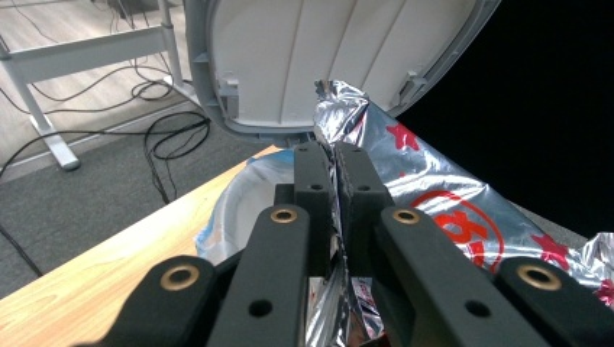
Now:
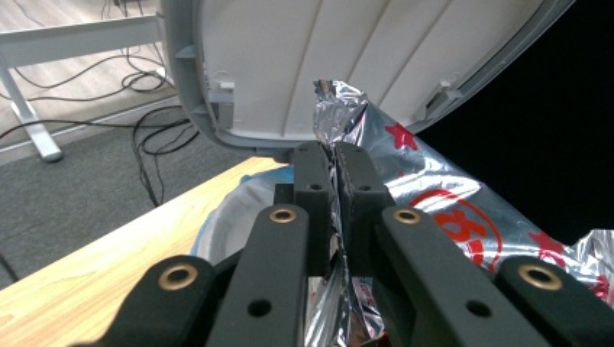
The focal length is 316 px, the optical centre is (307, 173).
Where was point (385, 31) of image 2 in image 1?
[354, 33]
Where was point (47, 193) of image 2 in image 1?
[67, 199]
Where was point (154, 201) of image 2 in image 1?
[167, 203]
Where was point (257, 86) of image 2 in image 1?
[256, 82]
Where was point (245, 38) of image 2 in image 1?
[245, 45]
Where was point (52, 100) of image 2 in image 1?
[67, 112]
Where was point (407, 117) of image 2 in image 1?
[385, 104]
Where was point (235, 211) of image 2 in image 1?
[243, 187]
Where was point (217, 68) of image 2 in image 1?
[225, 69]
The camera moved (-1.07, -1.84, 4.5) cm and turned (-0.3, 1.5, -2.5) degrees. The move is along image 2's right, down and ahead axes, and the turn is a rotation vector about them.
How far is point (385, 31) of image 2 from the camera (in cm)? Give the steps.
In image 1: (354, 33)
Lens distortion: small
Without the rotation = (354, 33) rotated by (0.3, -1.5, 2.5) degrees = (352, 34)
Shift in x = 352 - 385 = -33 px
Pixels from centre = 352 - 307 = 45 px
Depth = (focal length * move right - pixels from centre * move ahead) / shift = (316 * (-1.07) - 45 * 4.5) / (-33) = (-338.12 - 202.5) / (-33) = -540.62 / (-33) = 16.4 cm
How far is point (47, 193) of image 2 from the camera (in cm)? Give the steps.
In image 1: (67, 199)
Lens distortion: small
Without the rotation = (67, 199) rotated by (0.3, -1.5, 2.5) degrees = (53, 187)
Shift in x = 53 - 47 = 6 px, too small to triangulate
Depth by eye ~ 122.5 cm
